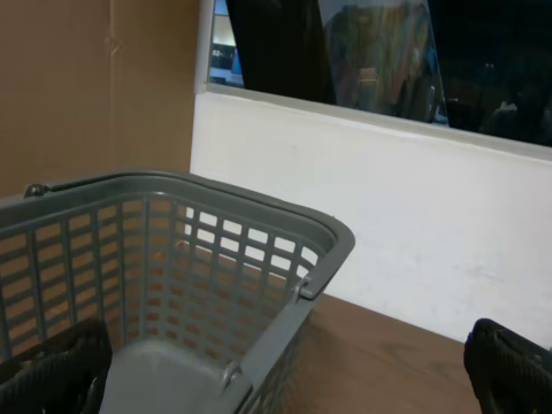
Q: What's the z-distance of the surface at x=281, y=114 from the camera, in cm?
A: 73.4 cm or so.
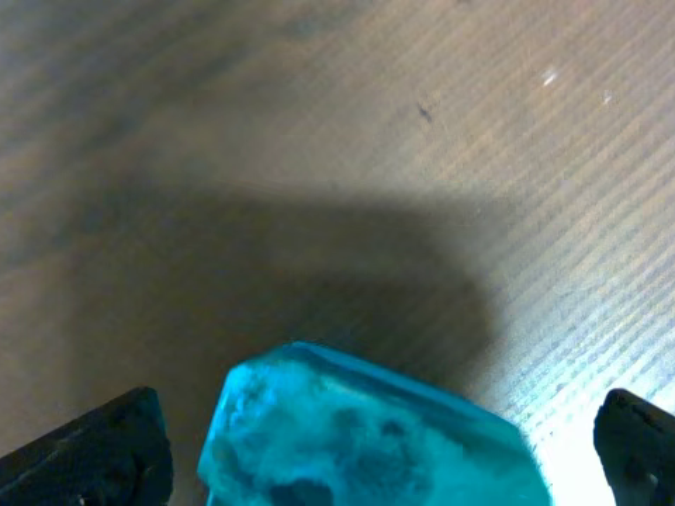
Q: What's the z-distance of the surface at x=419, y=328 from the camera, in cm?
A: 13.0 cm or so.
